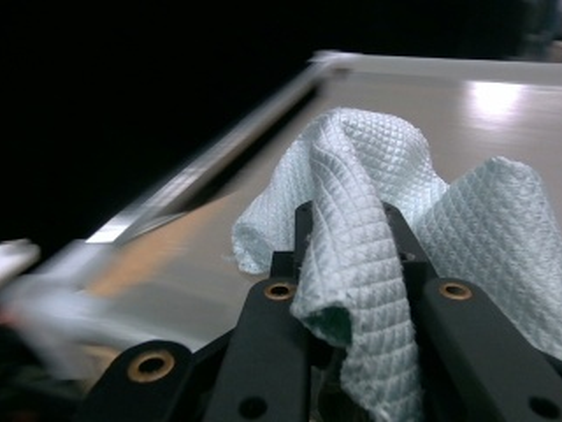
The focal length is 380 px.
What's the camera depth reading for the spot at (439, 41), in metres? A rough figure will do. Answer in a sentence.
From the lens, the spot at (439, 41) is about 1.3 meters away.
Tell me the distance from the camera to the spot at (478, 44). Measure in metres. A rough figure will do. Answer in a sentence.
The spot at (478, 44) lies at roughly 1.3 meters from the camera.
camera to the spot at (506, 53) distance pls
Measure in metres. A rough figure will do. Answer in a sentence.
The distance from the camera to the spot at (506, 53) is 1.3 meters.
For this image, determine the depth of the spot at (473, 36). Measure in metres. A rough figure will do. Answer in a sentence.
The camera's distance to the spot at (473, 36) comes out to 1.2 meters.
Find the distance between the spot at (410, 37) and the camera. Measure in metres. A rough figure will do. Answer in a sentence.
From the look of it, the spot at (410, 37) is 1.3 meters from the camera.
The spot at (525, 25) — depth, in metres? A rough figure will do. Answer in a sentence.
In camera coordinates, the spot at (525, 25) has a depth of 1.2 meters.
